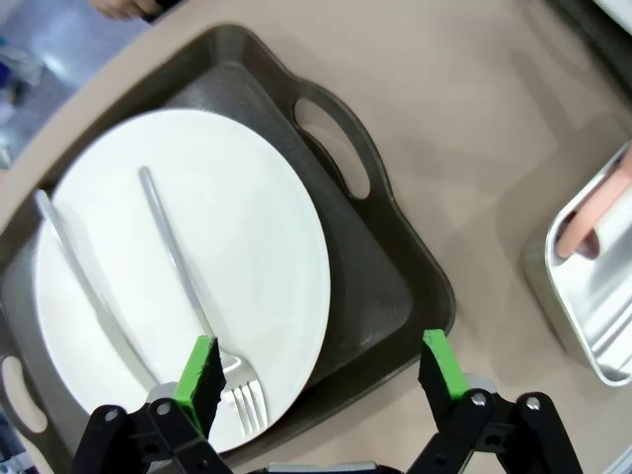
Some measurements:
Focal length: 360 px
Measured from the camera, the silver fork at (189, 286) is 25.3 cm away.
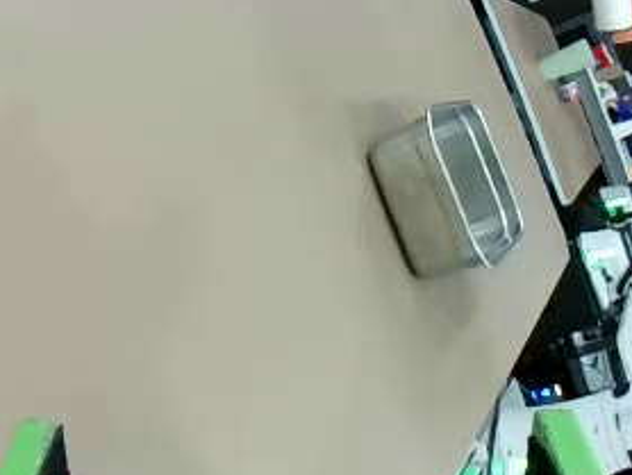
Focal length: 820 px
Measured from the camera, point (32, 62) is 32.1 cm away.
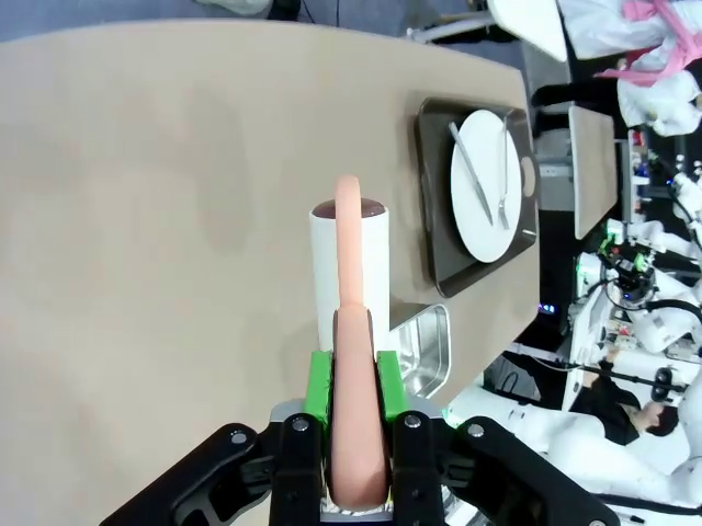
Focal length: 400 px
Measured from the camera, the table at (166, 219) is 30.7 cm away.
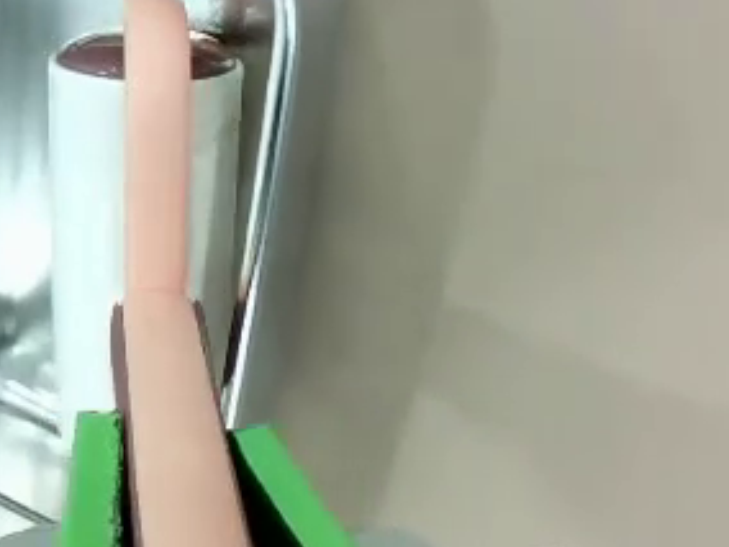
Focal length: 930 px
Measured from the camera, the pink handle at (168, 273) is 16.0 cm away.
